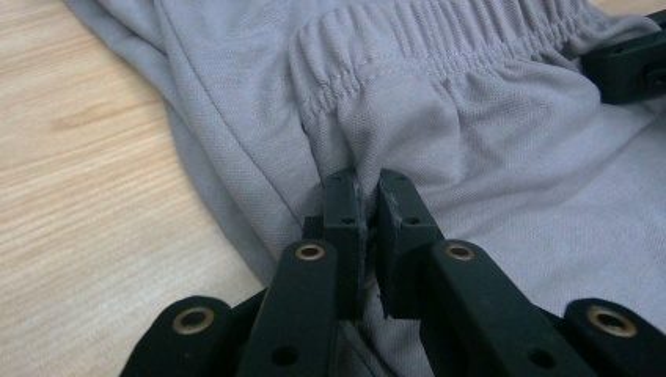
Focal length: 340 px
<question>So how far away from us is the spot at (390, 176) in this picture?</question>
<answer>97 millimetres</answer>
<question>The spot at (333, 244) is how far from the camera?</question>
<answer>77 millimetres</answer>
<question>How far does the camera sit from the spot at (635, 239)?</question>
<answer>101 millimetres</answer>
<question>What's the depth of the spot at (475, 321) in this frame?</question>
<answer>53 millimetres</answer>
